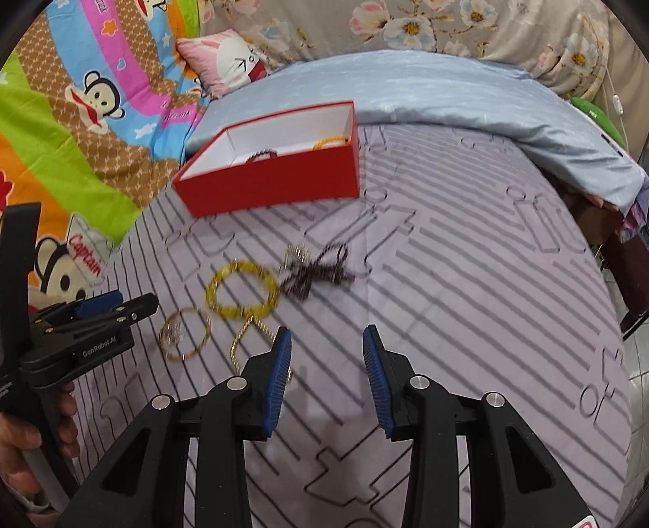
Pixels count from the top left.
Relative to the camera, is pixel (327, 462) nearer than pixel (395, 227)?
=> Yes
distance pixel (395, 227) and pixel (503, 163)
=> About 225 mm
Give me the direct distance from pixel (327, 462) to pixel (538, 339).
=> About 176 mm
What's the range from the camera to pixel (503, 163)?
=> About 286 mm
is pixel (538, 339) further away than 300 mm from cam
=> No
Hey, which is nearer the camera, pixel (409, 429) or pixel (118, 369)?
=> Pixel (409, 429)
